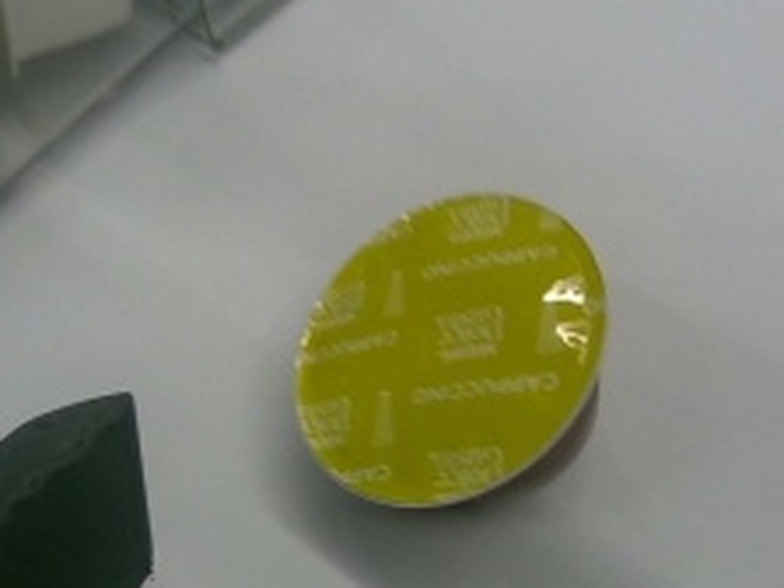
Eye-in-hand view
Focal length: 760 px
Question: What gripper opening do I need for the capsule (centimeters)?
Answer: 5.3

